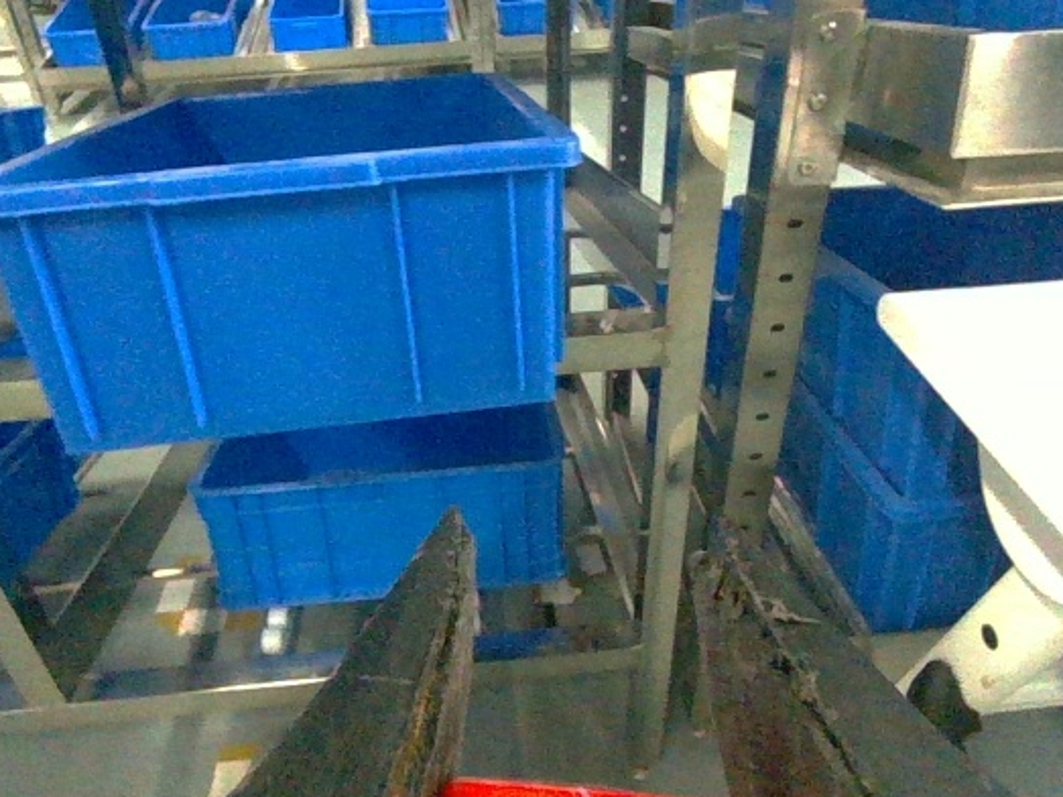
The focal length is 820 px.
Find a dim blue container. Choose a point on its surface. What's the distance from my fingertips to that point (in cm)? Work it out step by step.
Where the fingertips would meet: pixel (588, 537), depth ≈ 10.1 cm
Dim blue container: pixel (236, 265), depth ≈ 46.7 cm
Ahead = object depth - fingertip depth = 46.7 - 10.1 = 36.6 cm
Right of the fingertips ≈ -16.9 cm
Down from the fingertips ≈ -7.3 cm
Distance = √(ahead² + right² + down²) = √(36.6² + (-16.9)² + (-7.3)²) = 41.0 cm
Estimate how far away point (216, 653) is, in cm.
122.3
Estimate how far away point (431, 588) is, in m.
0.082
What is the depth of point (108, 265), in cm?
45.9
